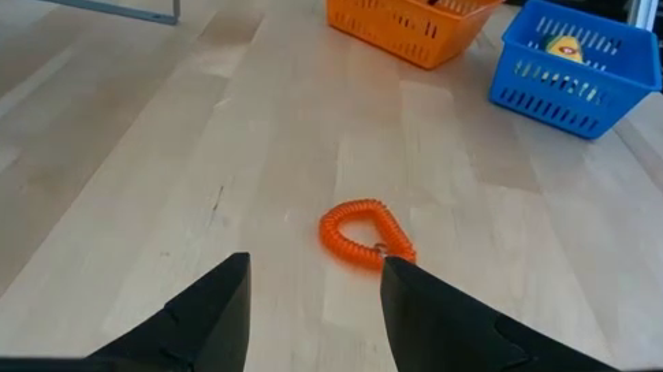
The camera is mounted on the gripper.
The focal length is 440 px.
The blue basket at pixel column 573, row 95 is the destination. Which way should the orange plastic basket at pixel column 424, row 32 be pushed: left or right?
right
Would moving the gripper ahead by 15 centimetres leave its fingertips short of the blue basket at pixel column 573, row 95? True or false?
true
